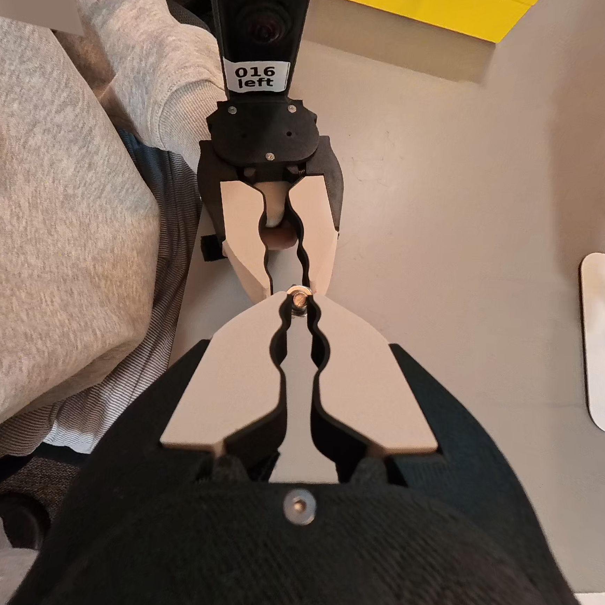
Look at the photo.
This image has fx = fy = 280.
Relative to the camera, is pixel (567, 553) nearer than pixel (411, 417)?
No
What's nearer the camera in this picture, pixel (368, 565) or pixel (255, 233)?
pixel (368, 565)
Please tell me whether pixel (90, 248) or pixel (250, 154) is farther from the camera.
pixel (90, 248)
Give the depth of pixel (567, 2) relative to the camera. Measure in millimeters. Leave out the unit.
473
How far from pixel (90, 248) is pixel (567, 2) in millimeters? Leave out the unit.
779
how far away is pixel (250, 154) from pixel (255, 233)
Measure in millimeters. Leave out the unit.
54
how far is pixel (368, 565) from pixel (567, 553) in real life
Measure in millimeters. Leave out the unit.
447
